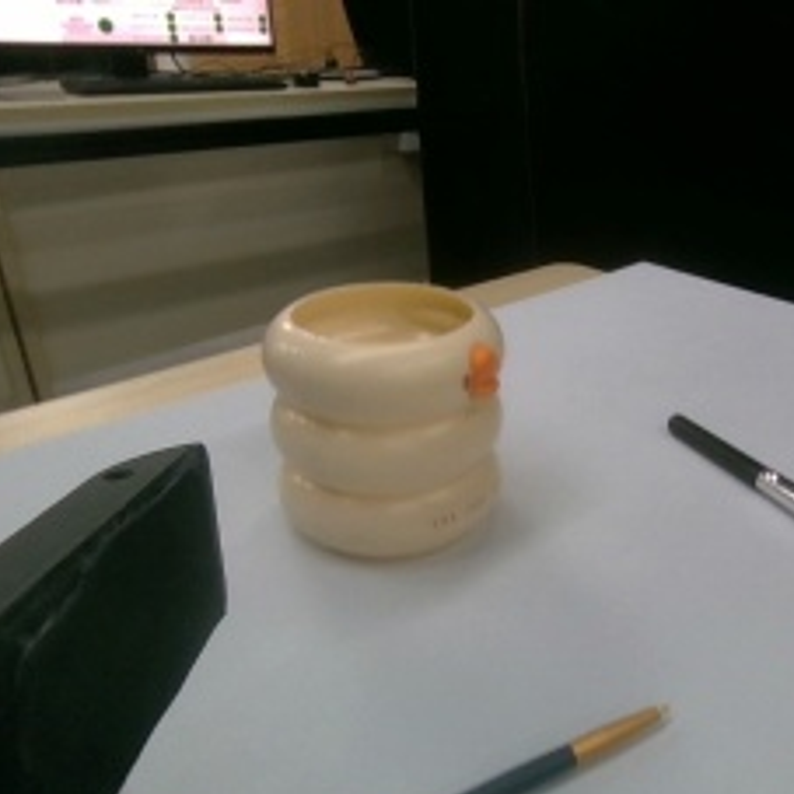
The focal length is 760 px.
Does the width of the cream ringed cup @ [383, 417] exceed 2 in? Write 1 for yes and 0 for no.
1
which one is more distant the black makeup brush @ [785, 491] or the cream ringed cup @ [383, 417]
black makeup brush
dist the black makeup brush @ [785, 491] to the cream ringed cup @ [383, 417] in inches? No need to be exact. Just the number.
8
